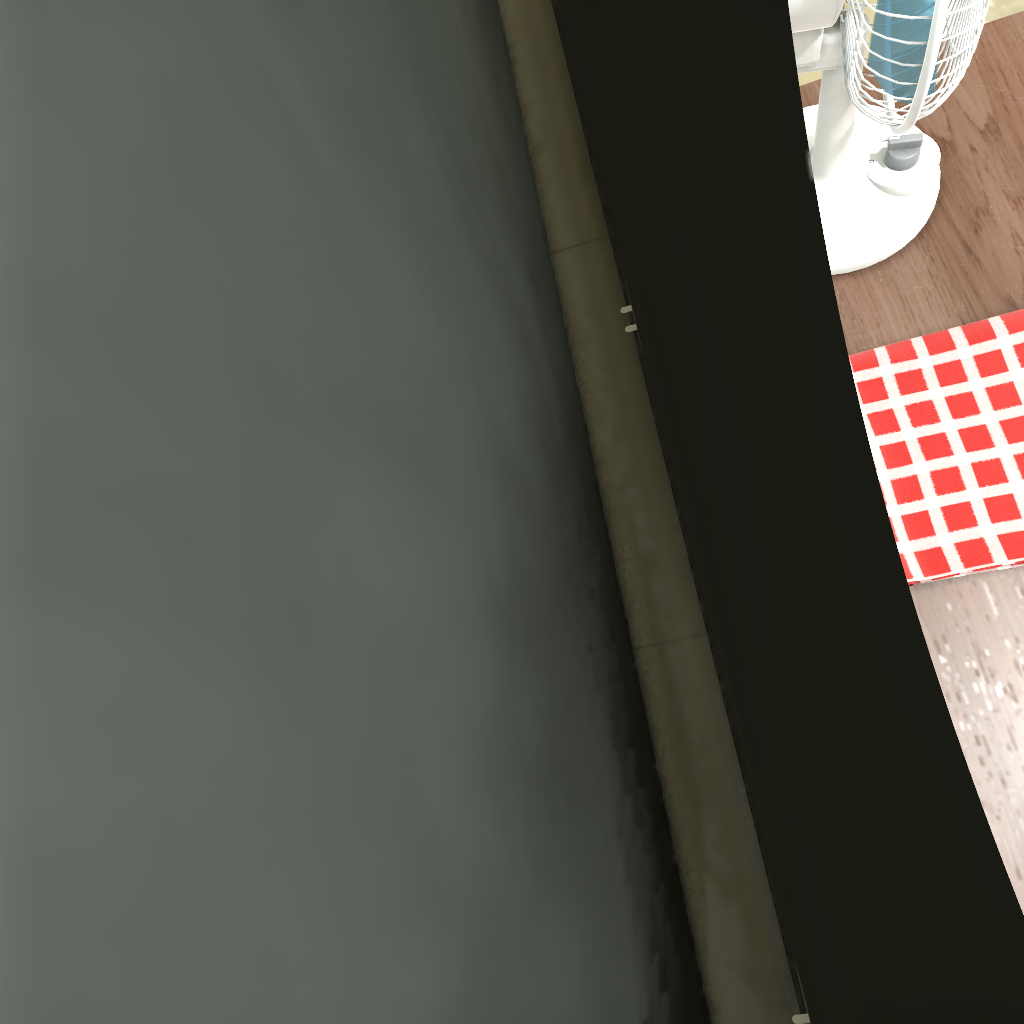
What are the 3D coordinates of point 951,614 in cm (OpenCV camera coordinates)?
(36.8, 8.6, 65.0)

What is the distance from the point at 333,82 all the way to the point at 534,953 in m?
0.562

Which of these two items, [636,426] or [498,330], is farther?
[636,426]

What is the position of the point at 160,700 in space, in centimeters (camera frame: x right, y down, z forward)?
(-9.6, 5.1, 21.1)

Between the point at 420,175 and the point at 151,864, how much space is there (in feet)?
2.050

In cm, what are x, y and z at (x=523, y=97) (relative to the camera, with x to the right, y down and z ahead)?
(3.1, -111.3, 208.4)

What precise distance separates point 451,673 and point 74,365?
0.286 metres

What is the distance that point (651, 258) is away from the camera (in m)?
0.101

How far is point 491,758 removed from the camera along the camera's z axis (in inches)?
19.02

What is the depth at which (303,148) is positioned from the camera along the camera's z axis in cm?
41.9

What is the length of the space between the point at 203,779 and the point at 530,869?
0.343m

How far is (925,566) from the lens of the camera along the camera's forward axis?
2.170 feet

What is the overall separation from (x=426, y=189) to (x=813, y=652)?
72.8 centimetres

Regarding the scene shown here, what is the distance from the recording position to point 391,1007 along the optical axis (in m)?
0.292

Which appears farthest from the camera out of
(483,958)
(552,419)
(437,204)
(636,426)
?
(636,426)

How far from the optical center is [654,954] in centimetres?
90.8

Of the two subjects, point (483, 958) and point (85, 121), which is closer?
point (85, 121)

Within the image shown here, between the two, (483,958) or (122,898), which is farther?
(483,958)

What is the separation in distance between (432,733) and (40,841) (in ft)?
0.799

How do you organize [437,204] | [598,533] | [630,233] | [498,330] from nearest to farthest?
[630,233], [437,204], [498,330], [598,533]

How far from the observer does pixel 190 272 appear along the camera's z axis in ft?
0.911

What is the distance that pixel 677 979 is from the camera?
3.420 feet

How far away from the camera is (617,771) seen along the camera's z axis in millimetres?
967
